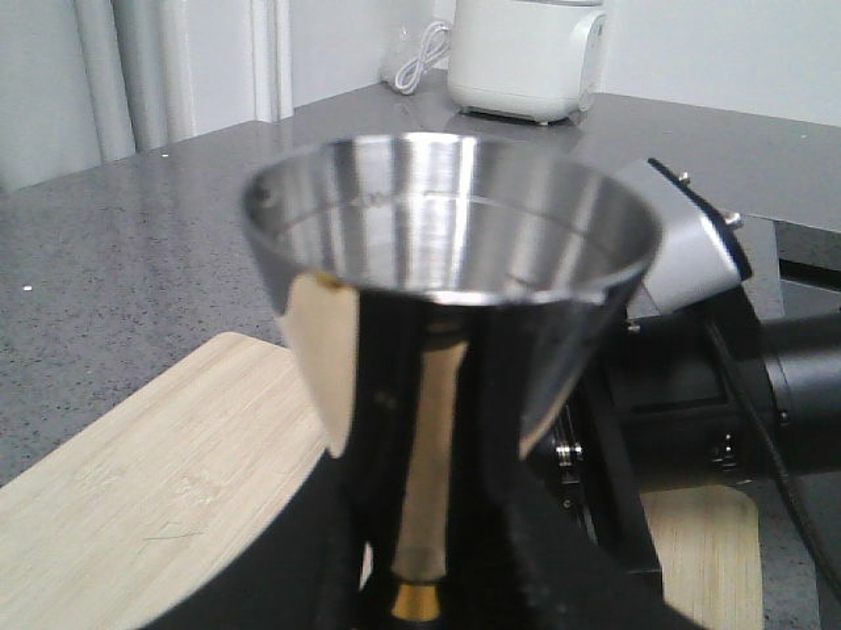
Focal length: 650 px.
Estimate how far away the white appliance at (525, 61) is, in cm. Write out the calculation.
Physical span: about 22.0 cm
Opposite edges: (450, 61), (599, 61)
Span in the image = 599 - 450 = 149 px
Depth = focal length * physical span / span in the image = 650 * 22.0 / 149 = 96.0 cm
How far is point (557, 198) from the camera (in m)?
0.104
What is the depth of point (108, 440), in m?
0.281
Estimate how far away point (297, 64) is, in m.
0.912
